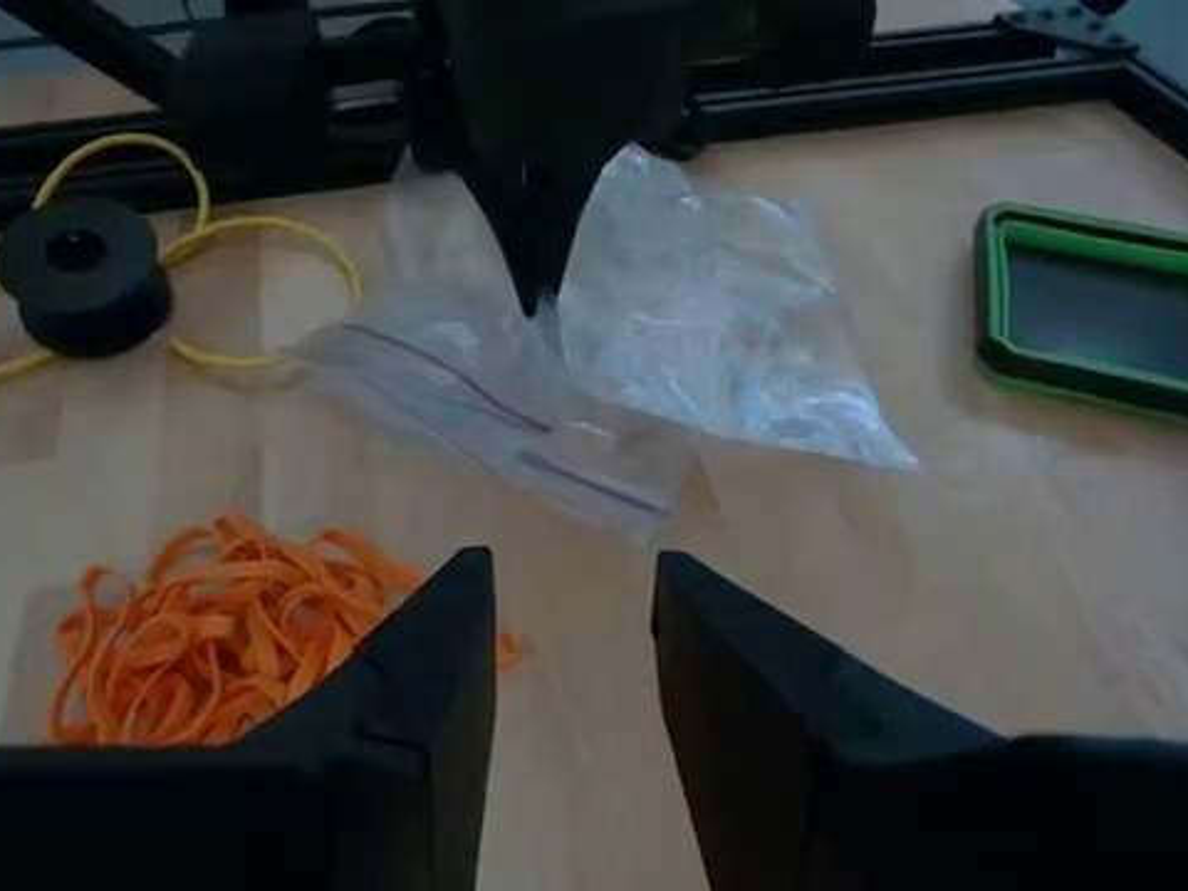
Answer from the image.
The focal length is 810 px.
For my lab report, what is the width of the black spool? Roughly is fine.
6cm
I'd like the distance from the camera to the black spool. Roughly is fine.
35cm
